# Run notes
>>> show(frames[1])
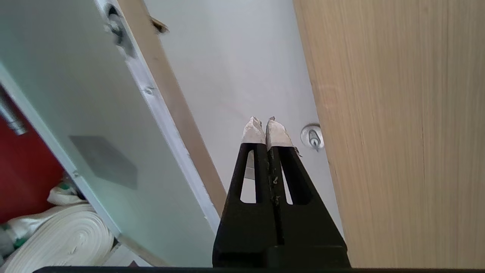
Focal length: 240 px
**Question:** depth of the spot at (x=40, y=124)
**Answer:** 540 mm

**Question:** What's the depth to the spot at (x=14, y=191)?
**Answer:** 642 mm

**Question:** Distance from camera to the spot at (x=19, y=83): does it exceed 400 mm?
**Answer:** yes

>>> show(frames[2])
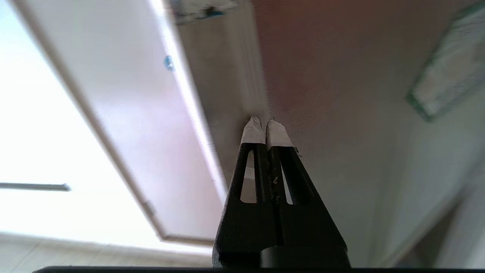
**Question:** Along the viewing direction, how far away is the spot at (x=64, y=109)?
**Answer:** 1013 mm

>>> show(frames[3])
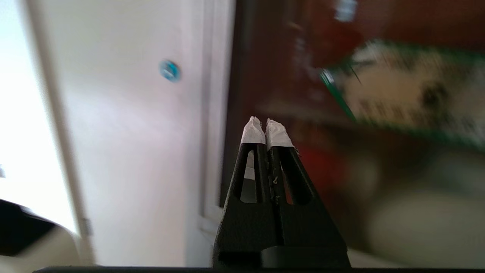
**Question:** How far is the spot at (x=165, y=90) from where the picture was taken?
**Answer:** 693 mm

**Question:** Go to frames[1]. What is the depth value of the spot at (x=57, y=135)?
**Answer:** 530 mm

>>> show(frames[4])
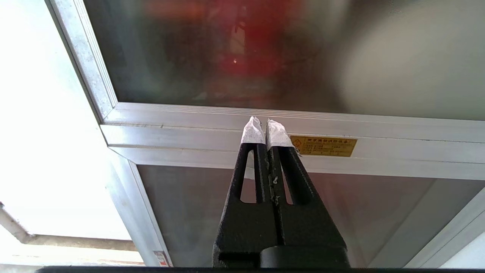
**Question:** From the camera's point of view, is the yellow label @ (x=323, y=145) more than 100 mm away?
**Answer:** yes

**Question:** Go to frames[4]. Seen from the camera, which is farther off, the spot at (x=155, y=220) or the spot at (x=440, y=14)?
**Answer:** the spot at (x=155, y=220)

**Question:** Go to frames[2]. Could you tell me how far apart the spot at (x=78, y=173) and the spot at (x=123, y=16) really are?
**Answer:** 910 mm

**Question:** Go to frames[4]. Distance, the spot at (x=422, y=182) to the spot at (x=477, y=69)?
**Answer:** 172 mm

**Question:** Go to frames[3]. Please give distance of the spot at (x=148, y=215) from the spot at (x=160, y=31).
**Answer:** 657 mm

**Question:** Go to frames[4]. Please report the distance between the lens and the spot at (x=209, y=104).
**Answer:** 318 mm

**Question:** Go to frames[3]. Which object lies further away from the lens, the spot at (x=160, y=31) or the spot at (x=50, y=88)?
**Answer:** the spot at (x=50, y=88)

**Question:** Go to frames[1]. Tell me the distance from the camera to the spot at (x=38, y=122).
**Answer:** 536 mm

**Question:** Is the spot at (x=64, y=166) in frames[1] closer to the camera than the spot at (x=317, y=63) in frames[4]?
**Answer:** no

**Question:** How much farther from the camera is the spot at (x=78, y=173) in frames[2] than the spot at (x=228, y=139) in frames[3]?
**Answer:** 821 mm

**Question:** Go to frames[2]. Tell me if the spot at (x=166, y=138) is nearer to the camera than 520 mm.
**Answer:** no

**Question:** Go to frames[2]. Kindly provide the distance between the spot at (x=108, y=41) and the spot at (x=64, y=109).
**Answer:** 414 mm

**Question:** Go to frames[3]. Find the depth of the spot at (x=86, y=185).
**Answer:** 981 mm

